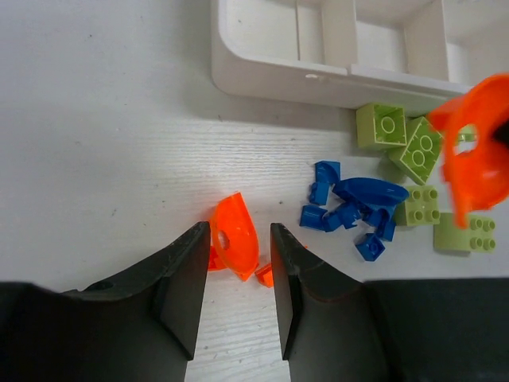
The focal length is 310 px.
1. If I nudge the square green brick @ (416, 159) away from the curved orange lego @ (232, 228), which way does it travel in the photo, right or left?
right
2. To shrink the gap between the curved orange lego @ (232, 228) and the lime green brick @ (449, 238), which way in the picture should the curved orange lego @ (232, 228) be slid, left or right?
right
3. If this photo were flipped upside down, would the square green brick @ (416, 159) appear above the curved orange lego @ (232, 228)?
no
